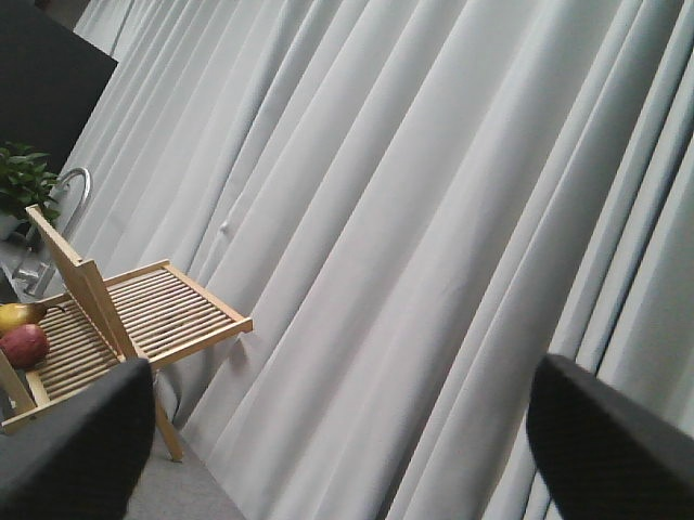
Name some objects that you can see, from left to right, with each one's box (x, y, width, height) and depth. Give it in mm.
green potted plant: [0, 142, 60, 97], 1988 mm
yellow fruit: [0, 302, 49, 33], 971 mm
red apple: [0, 324, 50, 45], 893 mm
wooden rack: [0, 206, 253, 254], 1067 mm
white curtain: [68, 0, 626, 520], 898 mm

